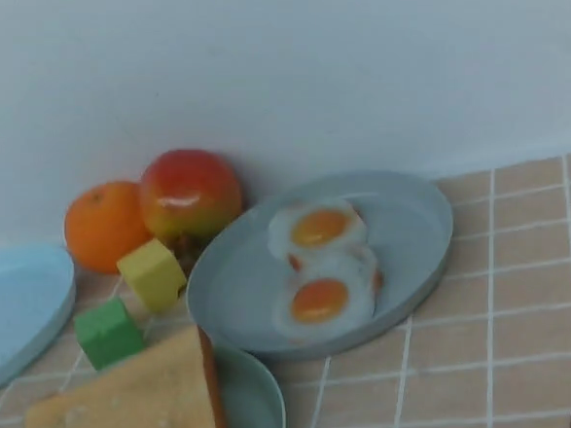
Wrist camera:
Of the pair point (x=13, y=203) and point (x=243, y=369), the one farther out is point (x=13, y=203).
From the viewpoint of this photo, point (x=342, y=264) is 22.3 inches away.
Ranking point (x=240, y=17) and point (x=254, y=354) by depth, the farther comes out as point (x=240, y=17).
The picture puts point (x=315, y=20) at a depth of 23.6 inches.
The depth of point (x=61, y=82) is 26.5 inches.
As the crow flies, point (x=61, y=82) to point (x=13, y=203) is 5.6 inches.
